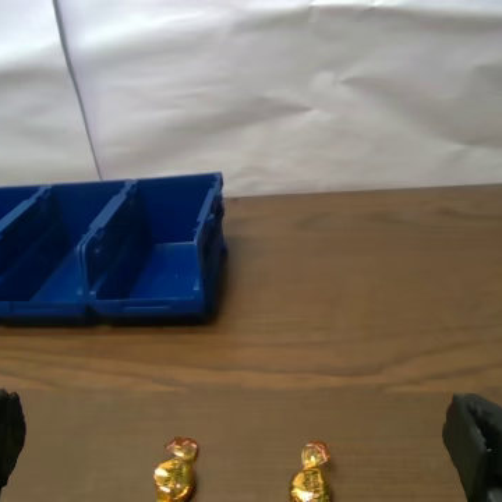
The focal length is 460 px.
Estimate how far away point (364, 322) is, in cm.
37.4
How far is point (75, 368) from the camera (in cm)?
36.2
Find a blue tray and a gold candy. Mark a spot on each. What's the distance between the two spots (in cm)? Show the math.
Blue tray: pixel (69, 232), depth ~ 52.3 cm
Gold candy: pixel (175, 473), depth ~ 26.2 cm
Gap in the image plane ~ 21.9 cm
Depth gap = 52.3 - 26.2 = 26.1 cm
Distance = sqrt(gap in the image plane**2 + depth gap**2) = sqrt(21.9**2 + 26.1**2) = 34.1 cm
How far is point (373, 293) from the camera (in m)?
0.407
